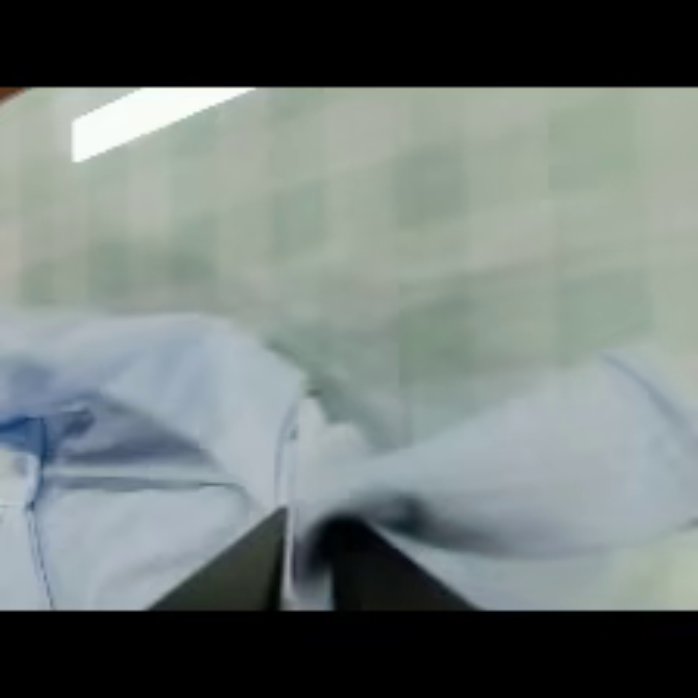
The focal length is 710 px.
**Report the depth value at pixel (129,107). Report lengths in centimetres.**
49.6 centimetres from the camera.

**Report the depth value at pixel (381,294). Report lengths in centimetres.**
37.7 centimetres from the camera.

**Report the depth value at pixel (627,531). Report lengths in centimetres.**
29.7 centimetres from the camera.

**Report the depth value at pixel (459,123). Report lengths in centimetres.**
36.0 centimetres from the camera.

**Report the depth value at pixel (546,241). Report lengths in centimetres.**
33.1 centimetres from the camera.

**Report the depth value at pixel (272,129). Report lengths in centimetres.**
42.6 centimetres from the camera.

